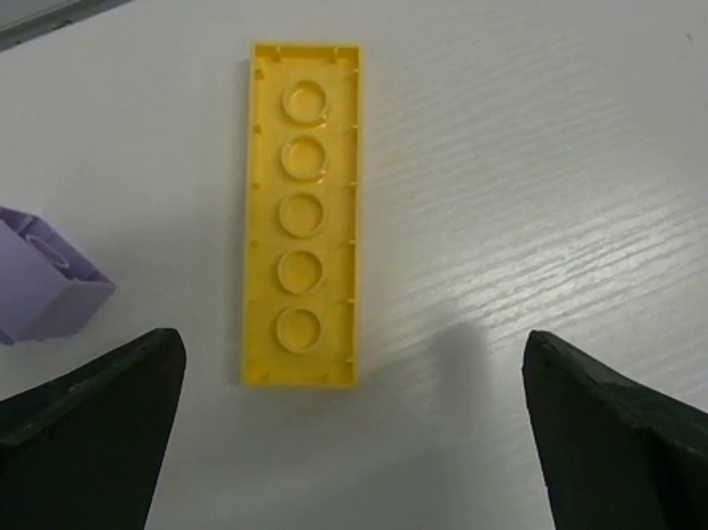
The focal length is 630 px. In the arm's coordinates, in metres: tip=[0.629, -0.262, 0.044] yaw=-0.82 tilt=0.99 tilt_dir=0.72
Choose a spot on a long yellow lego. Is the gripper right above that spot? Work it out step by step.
Long yellow lego: at (300, 341)
Spot straight below the gripper: (349, 342)
Error right in the image ≈ -0.013 m
Error up in the image ≈ 0.000 m
Image right, in the arm's axes = (cos(yaw), sin(yaw)) = (cos(-0.82), sin(-0.82)) = (0.682, -0.731)
Image up, in the arm's axes = (-sin(yaw), cos(yaw)) = (0.731, 0.682)
Move = error right · image right + error up · image up = -0.013 · (0.682, -0.731) + 0.000 · (0.731, 0.682) = (-0.009, 0.010) m
Target = tip + move = (0.629, -0.262) + (-0.009, 0.010) = (0.620, -0.252) m
Length of the move = √((-0.009)² + 0.010²) = 0.013 m
Lined up (within 0.02 m)? 0.013 < 0.02, so yes
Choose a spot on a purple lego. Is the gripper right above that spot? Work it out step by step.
Purple lego: at (2, 258)
Spot straight below the gripper: (349, 342)
Error right in the image ≈ -0.082 m
Error up in the image ≈ 0.021 m
Image right, in the arm's axes = (cos(yaw), sin(yaw)) = (cos(-0.82), sin(-0.82)) = (0.682, -0.731)
Image up, in the arm's axes = (-sin(yaw), cos(yaw)) = (0.731, 0.682)
Move = error right · image right + error up · image up = -0.082 · (0.682, -0.731) + 0.021 · (0.731, 0.682) = (-0.041, 0.074) m
Target = tip + move = (0.629, -0.262) + (-0.041, 0.074) = (0.588, -0.188) m
Length of the move = √((-0.041)² + 0.074²) = 0.085 m
Lined up (within 0.02 m)? 0.085 ≥ 0.02, so no
